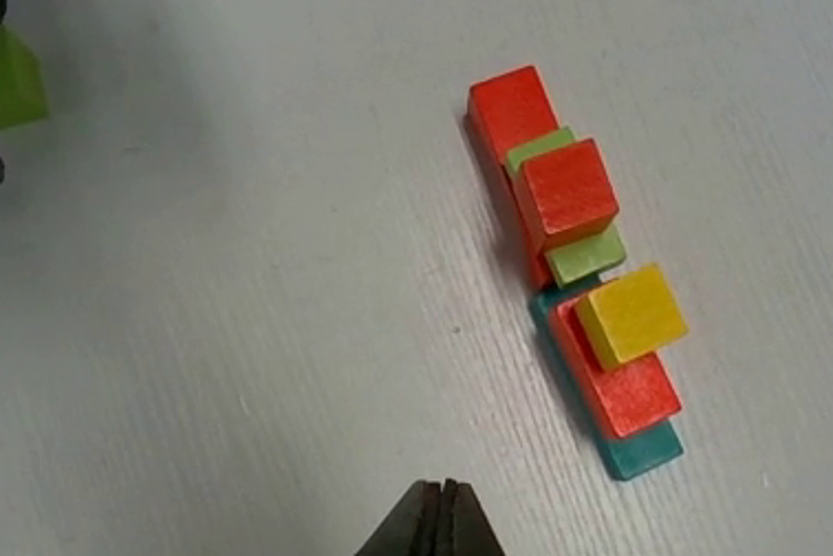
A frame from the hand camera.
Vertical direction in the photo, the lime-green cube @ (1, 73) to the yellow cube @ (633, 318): down.
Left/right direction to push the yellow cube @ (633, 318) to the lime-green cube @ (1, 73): left.
